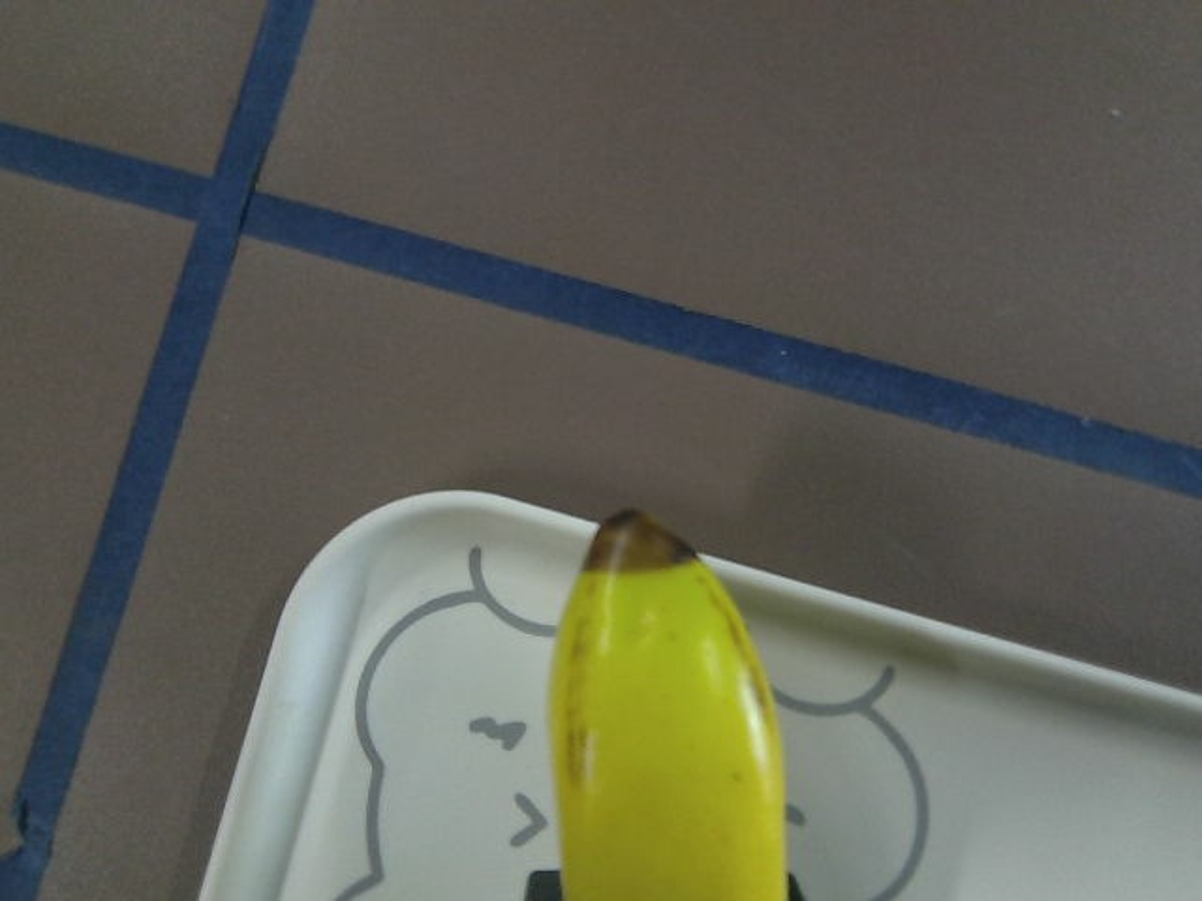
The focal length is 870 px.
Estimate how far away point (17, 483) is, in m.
0.180
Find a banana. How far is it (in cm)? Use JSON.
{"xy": [665, 736], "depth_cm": 11.9}
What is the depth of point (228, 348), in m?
0.181
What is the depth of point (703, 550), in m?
0.175
